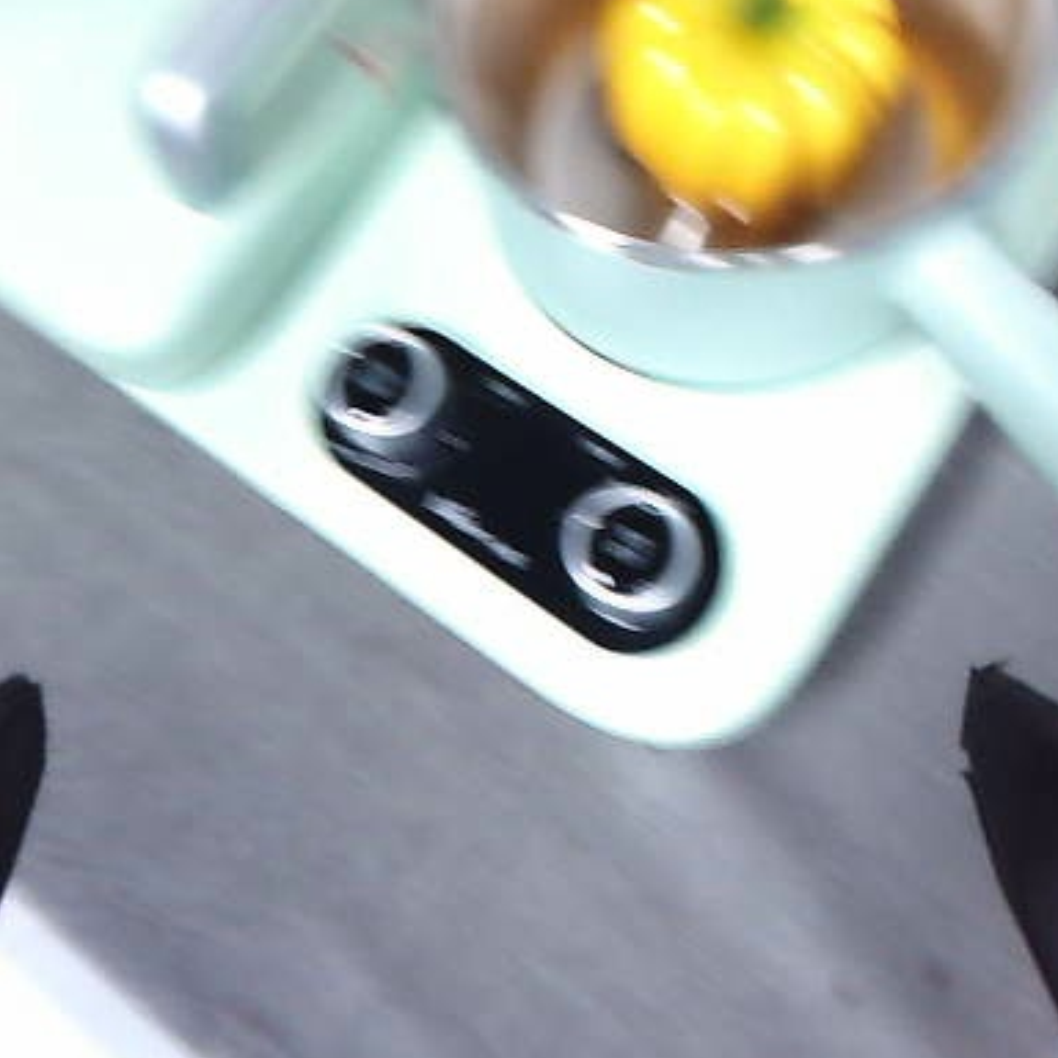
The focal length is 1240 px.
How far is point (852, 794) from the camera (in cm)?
36.8
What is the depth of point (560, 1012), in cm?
35.8
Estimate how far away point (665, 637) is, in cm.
33.5
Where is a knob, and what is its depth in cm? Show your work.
Pixel: (629, 541)
Edges: (559, 532), (703, 580)
Span in pixels = √((703 − 559)² + (580 − 532)²) = 152 px
Actual span ≈ 4.0 cm
Depth = focal length × actual span ÷ span in pixels = 1240 × 4.0 ÷ 152 = 32.6 cm
